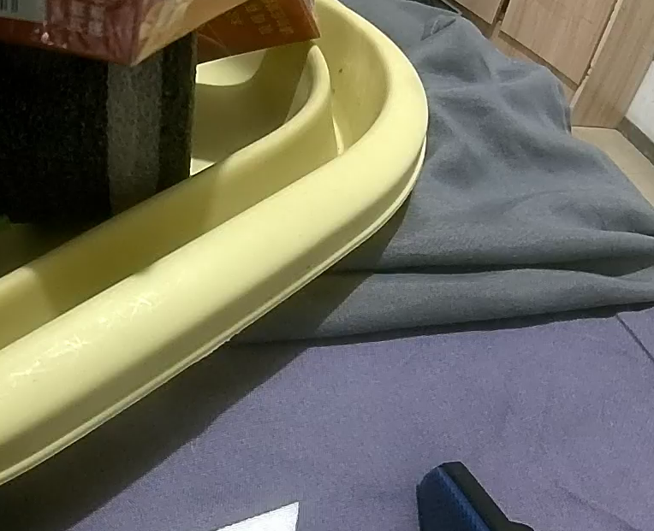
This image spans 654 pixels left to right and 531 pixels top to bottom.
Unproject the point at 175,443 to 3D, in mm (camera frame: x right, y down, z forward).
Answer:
(-33, 40, 109)

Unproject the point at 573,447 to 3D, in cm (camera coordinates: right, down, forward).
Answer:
(7.7, 5.0, 14.0)

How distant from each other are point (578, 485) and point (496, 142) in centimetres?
14.6

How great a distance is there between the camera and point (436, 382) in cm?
14.3

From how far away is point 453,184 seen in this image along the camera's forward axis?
0.194m

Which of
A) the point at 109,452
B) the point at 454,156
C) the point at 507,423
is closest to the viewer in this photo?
the point at 109,452

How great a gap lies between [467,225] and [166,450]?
119mm

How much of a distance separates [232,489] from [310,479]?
18mm

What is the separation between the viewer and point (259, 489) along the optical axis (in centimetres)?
10.9

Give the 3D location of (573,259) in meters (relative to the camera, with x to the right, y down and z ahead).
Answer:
(0.096, -0.004, 0.187)

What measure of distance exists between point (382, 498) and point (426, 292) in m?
0.062

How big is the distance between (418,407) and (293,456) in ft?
0.126

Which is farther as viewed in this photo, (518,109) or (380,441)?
(518,109)

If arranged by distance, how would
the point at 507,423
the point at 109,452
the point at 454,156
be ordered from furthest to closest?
the point at 454,156 > the point at 507,423 > the point at 109,452

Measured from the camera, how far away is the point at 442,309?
6.18 inches

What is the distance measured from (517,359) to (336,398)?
0.065 meters

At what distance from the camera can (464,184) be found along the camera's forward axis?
197 millimetres

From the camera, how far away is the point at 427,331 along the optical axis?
0.512 feet

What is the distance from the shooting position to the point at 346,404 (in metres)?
0.130

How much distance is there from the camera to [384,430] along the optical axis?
0.128 metres

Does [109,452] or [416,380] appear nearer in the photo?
[109,452]

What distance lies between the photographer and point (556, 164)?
0.759ft
